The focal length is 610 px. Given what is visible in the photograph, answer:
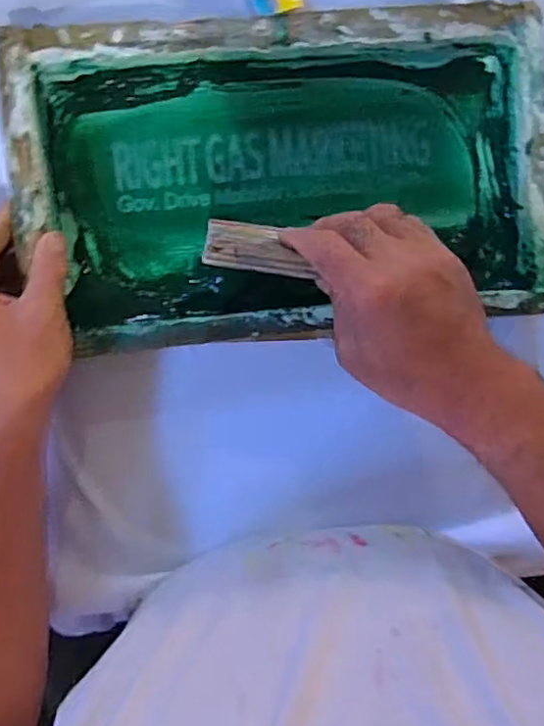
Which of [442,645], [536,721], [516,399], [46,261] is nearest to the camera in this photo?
[536,721]

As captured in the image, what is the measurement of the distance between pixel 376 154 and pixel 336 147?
1.33 inches

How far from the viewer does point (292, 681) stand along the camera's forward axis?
308 millimetres

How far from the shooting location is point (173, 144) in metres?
0.47

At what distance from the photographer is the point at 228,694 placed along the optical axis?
0.995ft

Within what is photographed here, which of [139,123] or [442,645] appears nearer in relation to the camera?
[442,645]

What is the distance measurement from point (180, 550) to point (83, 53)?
378 mm

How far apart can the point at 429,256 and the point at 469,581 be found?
0.650 feet

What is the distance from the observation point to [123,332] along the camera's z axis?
0.44m

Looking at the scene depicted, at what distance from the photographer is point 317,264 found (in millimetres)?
368

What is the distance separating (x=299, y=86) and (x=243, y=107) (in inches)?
1.86

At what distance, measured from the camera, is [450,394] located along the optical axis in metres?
0.35

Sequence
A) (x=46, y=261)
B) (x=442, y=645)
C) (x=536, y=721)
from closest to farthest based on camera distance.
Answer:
1. (x=536, y=721)
2. (x=442, y=645)
3. (x=46, y=261)

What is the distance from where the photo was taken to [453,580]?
1.237 ft

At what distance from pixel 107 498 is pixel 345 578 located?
0.20m

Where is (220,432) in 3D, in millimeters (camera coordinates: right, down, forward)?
(-42, 55, 484)

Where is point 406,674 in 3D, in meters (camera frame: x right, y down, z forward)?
(0.065, 0.150, 0.303)

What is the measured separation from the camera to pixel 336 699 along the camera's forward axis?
0.965 feet

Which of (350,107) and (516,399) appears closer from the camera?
(516,399)

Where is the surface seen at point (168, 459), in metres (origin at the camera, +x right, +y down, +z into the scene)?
(-0.083, 0.075, 0.481)

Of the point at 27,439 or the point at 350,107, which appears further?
the point at 350,107

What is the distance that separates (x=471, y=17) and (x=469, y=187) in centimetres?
12.7

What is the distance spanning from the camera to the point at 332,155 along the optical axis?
1.583ft
